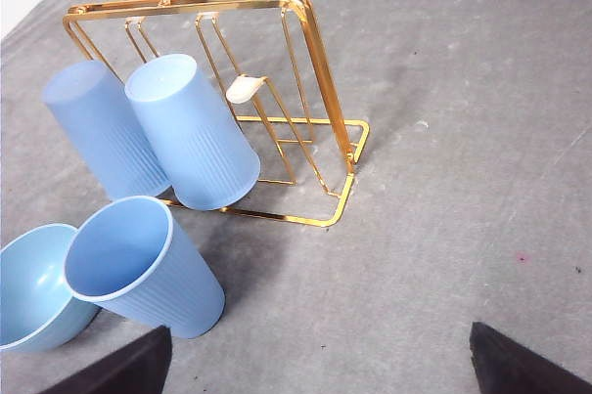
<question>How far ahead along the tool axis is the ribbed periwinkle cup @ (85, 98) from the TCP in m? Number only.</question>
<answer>0.253</answer>
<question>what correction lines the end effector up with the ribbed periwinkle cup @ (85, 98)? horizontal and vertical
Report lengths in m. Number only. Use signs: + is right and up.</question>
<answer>-0.182, 0.046</answer>
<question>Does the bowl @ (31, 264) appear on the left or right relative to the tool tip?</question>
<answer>left</answer>
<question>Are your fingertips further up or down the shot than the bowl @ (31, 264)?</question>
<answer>down</answer>
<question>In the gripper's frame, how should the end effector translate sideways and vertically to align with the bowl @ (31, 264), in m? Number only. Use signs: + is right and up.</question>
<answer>-0.273, -0.107</answer>
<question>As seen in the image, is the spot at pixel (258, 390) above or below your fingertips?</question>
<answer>below</answer>
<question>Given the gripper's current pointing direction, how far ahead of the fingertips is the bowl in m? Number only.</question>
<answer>0.276</answer>
